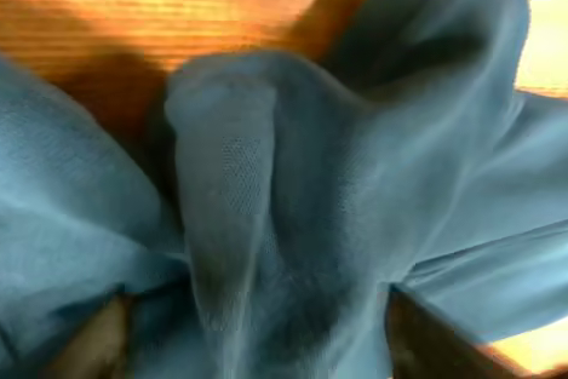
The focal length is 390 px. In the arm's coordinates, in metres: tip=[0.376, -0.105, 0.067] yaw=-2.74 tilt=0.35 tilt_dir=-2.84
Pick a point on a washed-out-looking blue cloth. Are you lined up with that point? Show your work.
Washed-out-looking blue cloth: pixel (377, 172)
Spot straight below the gripper: (237, 255)
Offset right in the picture ≈ 0.053 m
Offset up in the picture ≈ 0.009 m
Picture right, in the arm's axes = (cos(yaw), sin(yaw)) = (cos(-2.74), sin(-2.74)) = (-0.920, -0.391)
Picture up, in the arm's axes = (-sin(yaw), cos(yaw)) = (0.391, -0.920)
Move = offset right × picture right + offset up × picture up = 0.053 × (-0.920, -0.391) + 0.009 × (0.391, -0.920) = (-0.045, -0.029) m
New position = tip + move = (0.376, -0.105) + (-0.045, -0.029) = (0.331, -0.134) m
Distance to move = √((-0.045)² + (-0.029)²) = 0.054 m
Lined up (within 0.02 m)? 0.054 ≥ 0.02, so no
